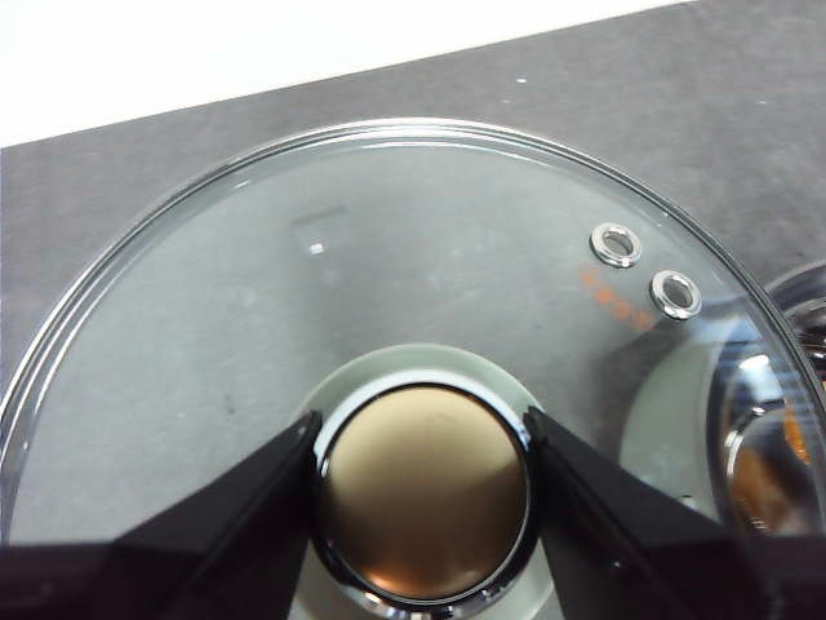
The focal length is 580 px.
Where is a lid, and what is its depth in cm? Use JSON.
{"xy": [340, 244], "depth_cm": 48.9}
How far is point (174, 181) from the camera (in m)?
0.517
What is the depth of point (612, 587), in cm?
8.5
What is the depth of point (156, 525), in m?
0.084
